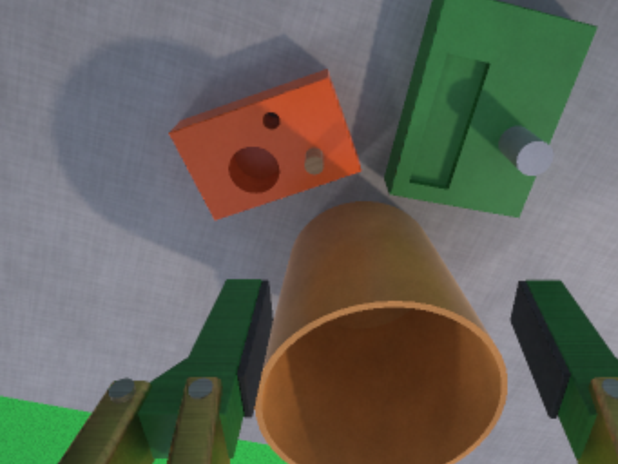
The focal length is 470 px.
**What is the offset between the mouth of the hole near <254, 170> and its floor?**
about 19 millimeters

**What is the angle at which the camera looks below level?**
about 61°

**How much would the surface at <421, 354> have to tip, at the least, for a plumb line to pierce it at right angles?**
about 85°

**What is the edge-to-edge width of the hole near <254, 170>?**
about 24 millimeters

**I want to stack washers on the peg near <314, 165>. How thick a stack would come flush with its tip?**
about 12 millimeters

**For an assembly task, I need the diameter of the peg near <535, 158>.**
about 16 millimeters

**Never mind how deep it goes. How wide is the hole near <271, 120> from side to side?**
about 8 millimeters

